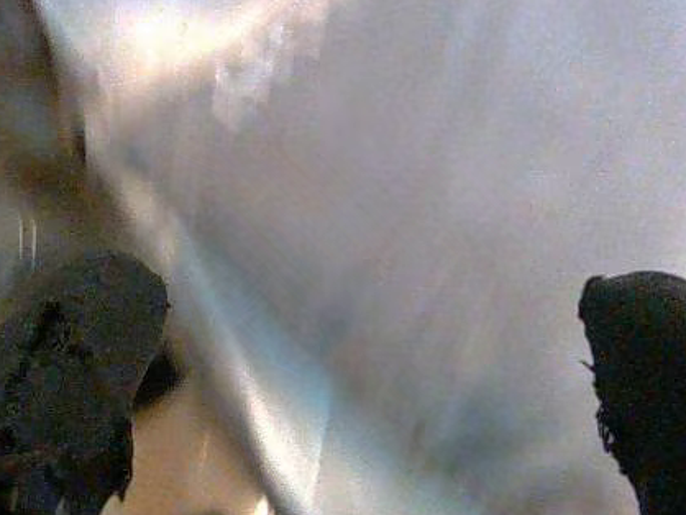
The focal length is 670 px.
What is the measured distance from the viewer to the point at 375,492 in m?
0.300

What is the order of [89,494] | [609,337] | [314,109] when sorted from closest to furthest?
[89,494]
[609,337]
[314,109]

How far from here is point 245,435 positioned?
34.7 cm

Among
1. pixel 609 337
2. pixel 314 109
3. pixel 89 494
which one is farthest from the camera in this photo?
pixel 314 109

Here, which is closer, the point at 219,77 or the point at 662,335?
the point at 662,335

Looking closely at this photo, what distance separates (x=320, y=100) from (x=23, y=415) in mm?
273

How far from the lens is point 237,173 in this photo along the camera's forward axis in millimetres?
326

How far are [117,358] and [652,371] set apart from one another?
6.8 cm

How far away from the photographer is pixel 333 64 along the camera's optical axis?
32.9 cm

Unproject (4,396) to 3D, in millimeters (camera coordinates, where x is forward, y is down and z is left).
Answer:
(65, 14, 33)

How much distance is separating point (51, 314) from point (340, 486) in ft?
0.841

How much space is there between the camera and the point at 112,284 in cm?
9.2

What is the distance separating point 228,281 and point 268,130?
77 millimetres

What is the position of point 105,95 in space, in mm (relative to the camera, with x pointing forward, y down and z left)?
(363, -90, 132)

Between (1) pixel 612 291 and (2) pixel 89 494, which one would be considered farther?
(1) pixel 612 291

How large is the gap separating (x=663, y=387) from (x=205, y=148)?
28.1 cm

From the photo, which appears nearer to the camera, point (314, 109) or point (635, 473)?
point (635, 473)

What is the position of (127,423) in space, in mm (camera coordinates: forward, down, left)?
(82, 20, 26)

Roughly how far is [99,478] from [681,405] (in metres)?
0.068

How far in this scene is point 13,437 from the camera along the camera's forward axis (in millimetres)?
64

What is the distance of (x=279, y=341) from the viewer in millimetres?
318

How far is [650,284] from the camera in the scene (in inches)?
3.68

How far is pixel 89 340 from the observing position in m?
0.080
